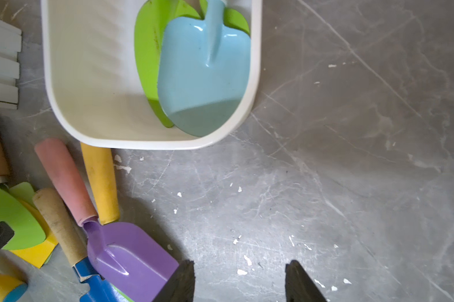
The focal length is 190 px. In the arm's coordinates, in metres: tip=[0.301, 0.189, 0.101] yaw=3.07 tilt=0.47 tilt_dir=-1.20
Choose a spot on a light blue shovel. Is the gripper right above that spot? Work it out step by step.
Light blue shovel: at (205, 73)
Spot straight below the gripper: (258, 212)
Gap right in the picture ≈ -0.045 m
Gap up in the picture ≈ 0.118 m
Picture right, in the arm's axes = (cos(yaw), sin(yaw)) = (cos(3.07), sin(3.07)) = (-0.997, 0.072)
Picture up, in the arm's axes = (-sin(yaw), cos(yaw)) = (-0.072, -0.997)
Move = gap right * picture right + gap up * picture up = -0.045 * (-0.997, 0.072) + 0.118 * (-0.072, -0.997) = (0.036, -0.121) m
Target = tip + move = (0.301, 0.189) + (0.036, -0.121) = (0.337, 0.068) m
Distance to move = sqrt(0.036^2 + (-0.121)^2) = 0.126 m
Lined up (within 0.02 m)? 0.126 >= 0.02, so no
